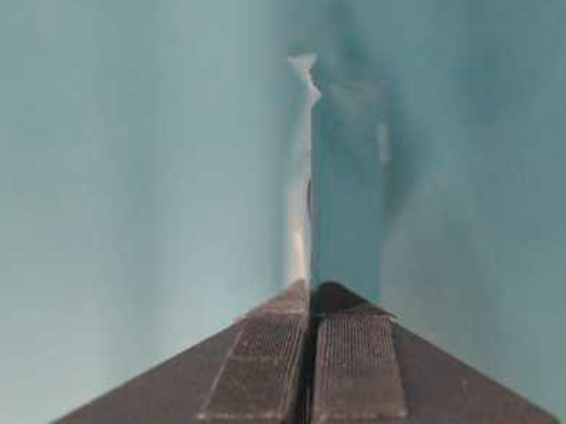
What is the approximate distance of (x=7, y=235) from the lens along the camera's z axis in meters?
0.308

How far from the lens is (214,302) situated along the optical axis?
0.300 metres

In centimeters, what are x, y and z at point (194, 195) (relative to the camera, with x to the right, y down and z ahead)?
(-2.8, -0.5, 29.3)

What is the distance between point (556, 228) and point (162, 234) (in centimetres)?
12.4

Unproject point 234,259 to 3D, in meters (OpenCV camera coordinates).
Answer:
(-0.015, 0.015, 0.295)

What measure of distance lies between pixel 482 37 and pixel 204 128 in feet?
0.287

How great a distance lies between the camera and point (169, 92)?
286 mm

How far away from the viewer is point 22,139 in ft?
0.977

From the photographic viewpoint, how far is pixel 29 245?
1.009ft

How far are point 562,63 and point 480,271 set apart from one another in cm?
6.8

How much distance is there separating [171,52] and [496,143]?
0.333 ft

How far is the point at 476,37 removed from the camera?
277mm

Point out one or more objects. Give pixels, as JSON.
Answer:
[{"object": "bag", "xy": [338, 162]}]

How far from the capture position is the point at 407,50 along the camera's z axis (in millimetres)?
278

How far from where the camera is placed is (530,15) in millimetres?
274
